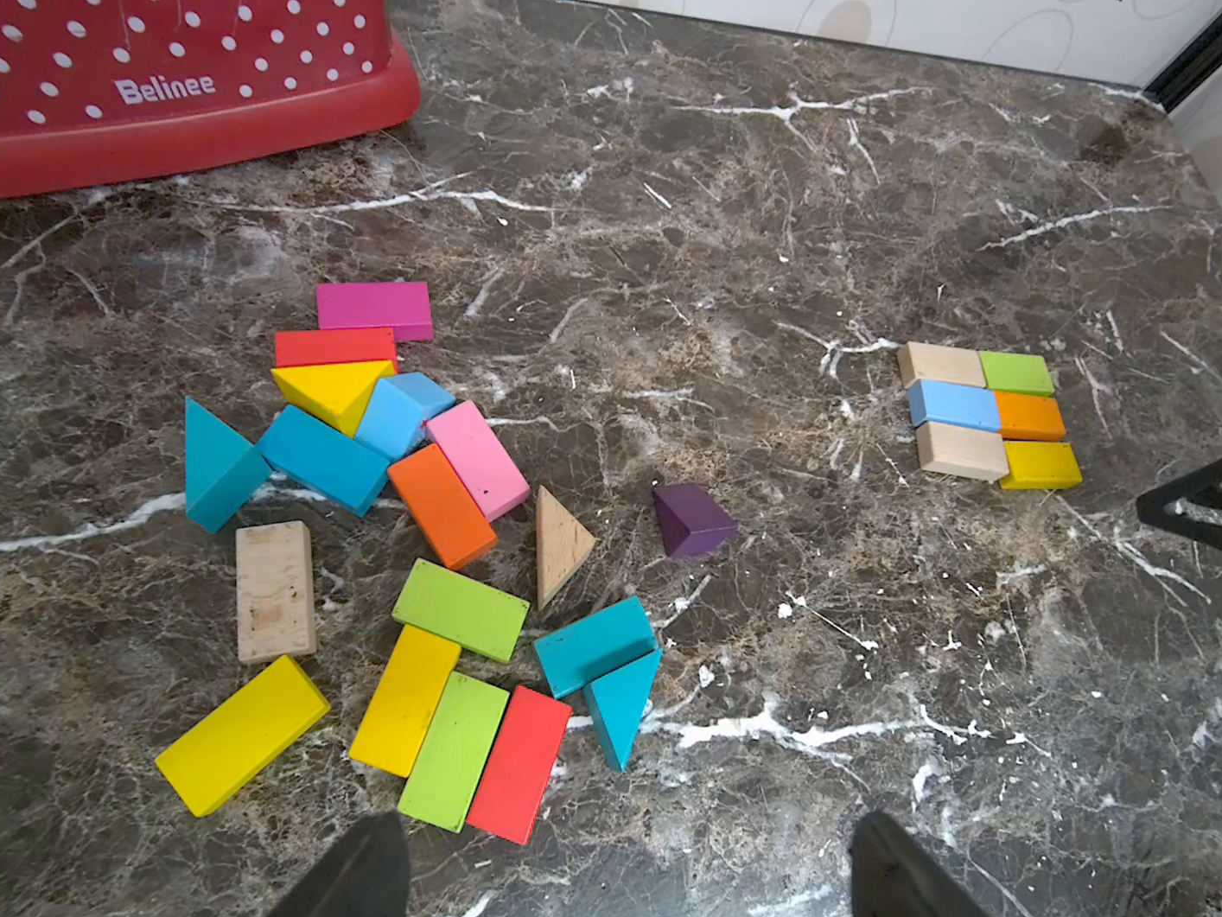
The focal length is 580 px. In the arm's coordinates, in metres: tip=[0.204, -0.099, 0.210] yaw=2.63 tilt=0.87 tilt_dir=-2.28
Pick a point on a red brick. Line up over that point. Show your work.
Red brick: pixel (522, 766)
Where the gripper would land: (532, 791)
Offset right in the image: about -0.005 m
Offset up in the image: about 0.010 m
Image right, in the arm's axes = (cos(yaw), sin(yaw)) = (cos(2.63), sin(2.63)) = (-0.872, 0.490)
Image up, in the arm's axes = (-sin(yaw), cos(yaw)) = (-0.490, -0.872)
Move = offset right * image right + offset up * image up = -0.005 * (-0.872, 0.490) + 0.010 * (-0.490, -0.872) = (-0.001, -0.011) m
Goal = tip + move = (0.204, -0.099) + (-0.001, -0.011) = (0.203, -0.110) m
Length of the move = sqrt((-0.001)^2 + (-0.011)^2) = 0.011 m
Lined up already (within 0.02 m)? 0.011 < 0.02, so yes
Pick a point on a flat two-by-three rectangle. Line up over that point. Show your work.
Flat two-by-three rectangle: pixel (986, 415)
Where the gripper would land: (532, 791)
Offset right in the image: about 0.309 m
Offset up in the image: about 0.224 m
Image right, in the arm's axes = (cos(yaw), sin(yaw)) = (cos(2.63), sin(2.63)) = (-0.872, 0.490)
Image up, in the arm's axes = (-sin(yaw), cos(yaw)) = (-0.490, -0.872)
Move = offset right * image right + offset up * image up = 0.309 * (-0.872, 0.490) + 0.224 * (-0.490, -0.872) = (-0.379, -0.044) m
Goal = tip + move = (0.204, -0.099) + (-0.379, -0.044) = (-0.175, -0.143) m
Length of the move = sqrt((-0.379)^2 + (-0.044)^2) = 0.382 m
Lined up already (within 0.02 m)? 0.382 >= 0.02, so no
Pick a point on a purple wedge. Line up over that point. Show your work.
Purple wedge: pixel (690, 521)
Where the gripper would land: (532, 791)
Offset right in the image: about 0.078 m
Offset up in the image: about 0.124 m
Image right, in the arm's axes = (cos(yaw), sin(yaw)) = (cos(2.63), sin(2.63)) = (-0.872, 0.490)
Image up, in the arm's axes = (-sin(yaw), cos(yaw)) = (-0.490, -0.872)
Move = offset right * image right + offset up * image up = 0.078 * (-0.872, 0.490) + 0.124 * (-0.490, -0.872) = (-0.129, -0.070) m
Goal = tip + move = (0.204, -0.099) + (-0.129, -0.070) = (0.075, -0.169) m
Length of the move = sqrt((-0.129)^2 + (-0.070)^2) = 0.147 m
Lined up already (within 0.02 m)? 0.147 >= 0.02, so no
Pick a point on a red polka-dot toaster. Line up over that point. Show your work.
Red polka-dot toaster: pixel (96, 96)
Where the gripper would land: (532, 791)
Offset right in the image: about -0.237 m
Offset up in the image: about 0.306 m
Image right, in the arm's axes = (cos(yaw), sin(yaw)) = (cos(2.63), sin(2.63)) = (-0.872, 0.490)
Image up, in the arm's axes = (-sin(yaw), cos(yaw)) = (-0.490, -0.872)
Move = offset right * image right + offset up * image up = -0.237 * (-0.872, 0.490) + 0.306 * (-0.490, -0.872) = (0.057, -0.383) m
Goal = tip + move = (0.204, -0.099) + (0.057, -0.383) = (0.261, -0.482) m
Length of the move = sqrt(0.057^2 + (-0.383)^2) = 0.387 m
Lined up already (within 0.02 m)? 0.387 >= 0.02, so no
